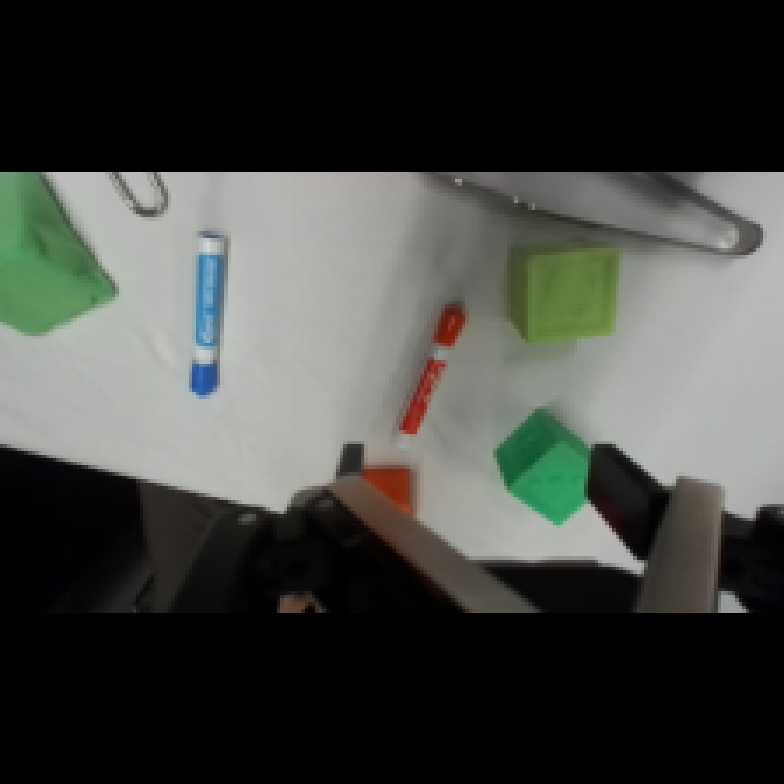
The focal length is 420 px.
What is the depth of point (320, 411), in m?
0.350
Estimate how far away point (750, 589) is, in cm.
10.2
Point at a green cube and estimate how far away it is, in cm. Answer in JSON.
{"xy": [544, 467], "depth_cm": 31.0}
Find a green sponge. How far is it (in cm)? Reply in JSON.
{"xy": [43, 264], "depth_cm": 27.0}
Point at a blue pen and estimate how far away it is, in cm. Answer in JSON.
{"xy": [208, 313], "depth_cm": 29.9}
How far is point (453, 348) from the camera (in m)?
0.325
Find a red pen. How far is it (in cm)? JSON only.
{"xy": [432, 372], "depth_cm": 31.9}
